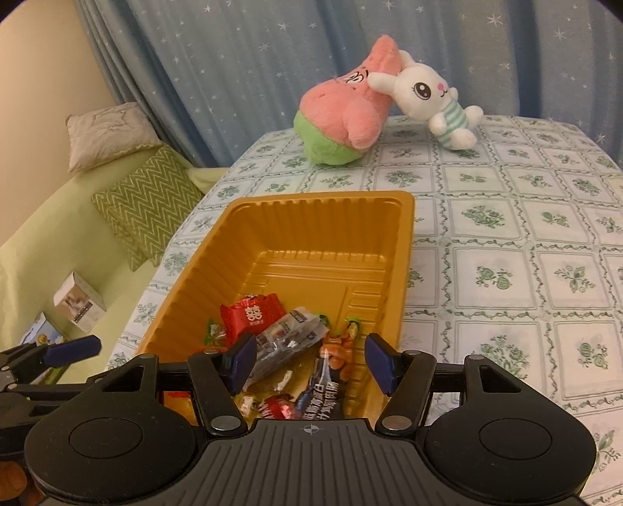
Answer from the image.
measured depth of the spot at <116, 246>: 103.9cm.
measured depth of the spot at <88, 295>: 85.8cm.
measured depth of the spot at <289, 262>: 33.4cm.
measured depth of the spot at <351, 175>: 42.3cm.
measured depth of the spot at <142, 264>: 104.9cm.
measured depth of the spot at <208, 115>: 104.0cm.
